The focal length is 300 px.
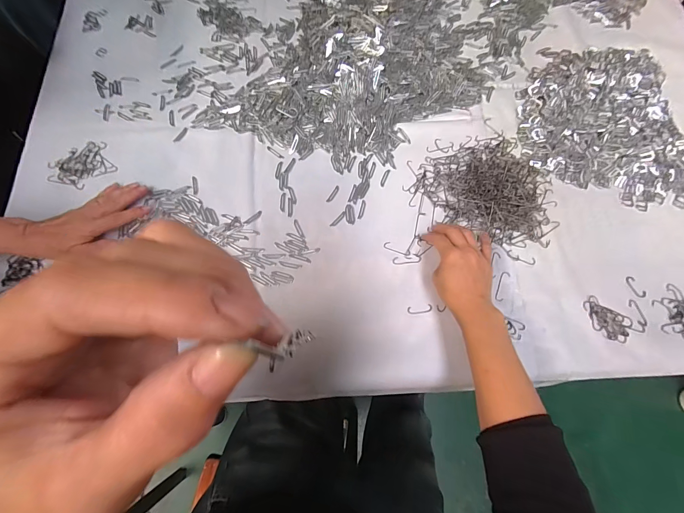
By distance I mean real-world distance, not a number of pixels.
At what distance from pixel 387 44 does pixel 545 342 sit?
20.72 inches

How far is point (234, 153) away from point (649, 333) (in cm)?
66.4

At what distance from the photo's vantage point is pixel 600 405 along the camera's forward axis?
1171 mm

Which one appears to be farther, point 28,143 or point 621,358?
point 28,143

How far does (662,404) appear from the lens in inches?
43.29

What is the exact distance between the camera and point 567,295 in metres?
0.431

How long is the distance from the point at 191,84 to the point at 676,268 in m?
0.818

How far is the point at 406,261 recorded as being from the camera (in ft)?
1.477

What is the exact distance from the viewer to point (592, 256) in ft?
1.464

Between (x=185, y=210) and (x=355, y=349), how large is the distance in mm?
337

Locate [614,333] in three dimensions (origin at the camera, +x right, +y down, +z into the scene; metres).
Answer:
(0.374, 0.105, 0.415)

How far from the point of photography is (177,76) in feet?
1.735

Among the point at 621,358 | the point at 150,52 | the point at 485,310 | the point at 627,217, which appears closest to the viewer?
the point at 485,310

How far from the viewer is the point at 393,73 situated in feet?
1.654

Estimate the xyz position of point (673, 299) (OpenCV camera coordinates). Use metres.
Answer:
(0.467, 0.061, 0.425)

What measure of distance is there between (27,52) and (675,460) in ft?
7.249

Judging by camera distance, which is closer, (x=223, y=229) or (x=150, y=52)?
(x=223, y=229)

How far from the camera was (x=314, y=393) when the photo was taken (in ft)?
1.344

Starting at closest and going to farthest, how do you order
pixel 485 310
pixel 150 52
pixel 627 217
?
pixel 485 310 < pixel 627 217 < pixel 150 52

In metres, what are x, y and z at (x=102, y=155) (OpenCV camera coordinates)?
(-0.395, -0.166, 0.496)

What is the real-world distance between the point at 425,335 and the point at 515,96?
433 millimetres

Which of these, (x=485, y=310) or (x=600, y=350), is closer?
(x=485, y=310)

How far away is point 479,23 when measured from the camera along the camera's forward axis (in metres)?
0.553
